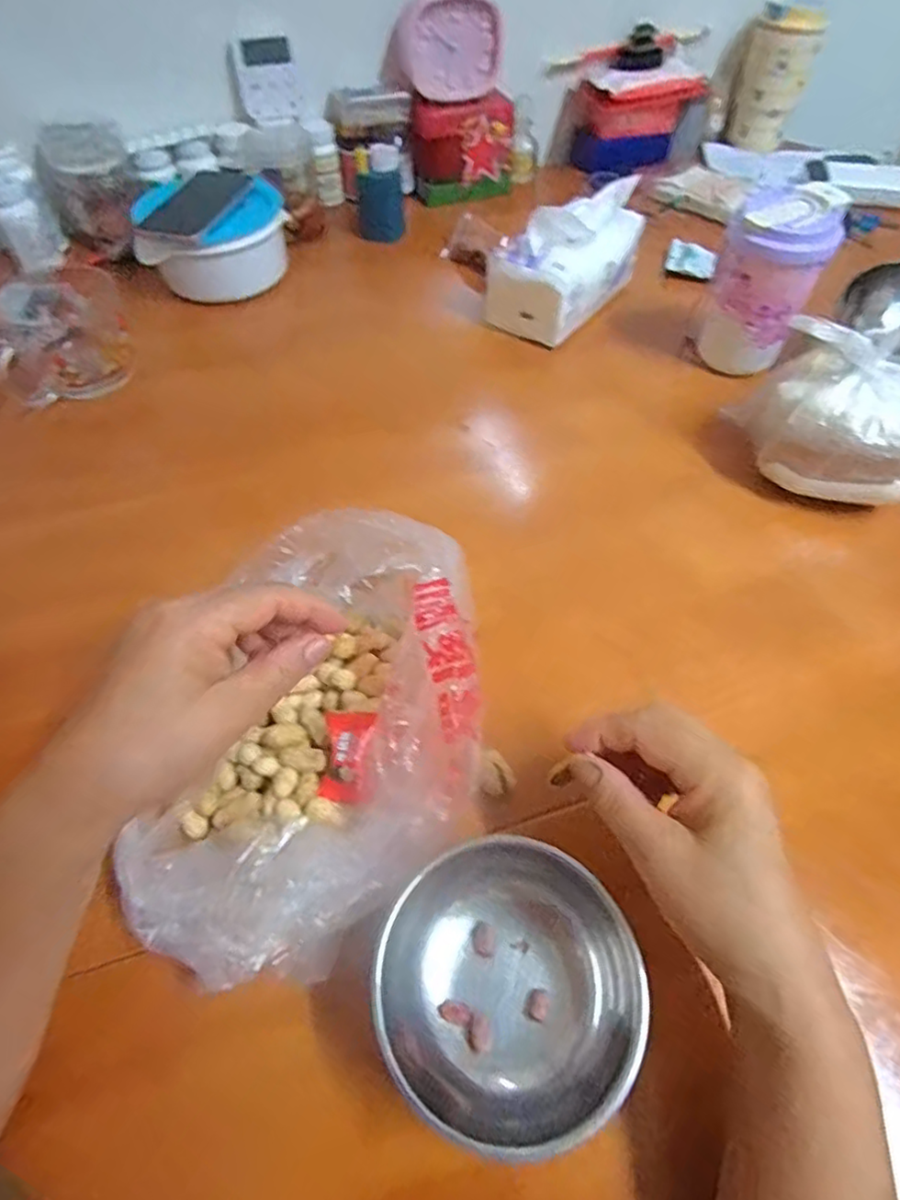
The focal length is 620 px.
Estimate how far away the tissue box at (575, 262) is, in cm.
64.0
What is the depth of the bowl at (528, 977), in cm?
28.3
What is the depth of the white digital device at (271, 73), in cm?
73.2
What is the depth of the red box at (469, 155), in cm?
81.3
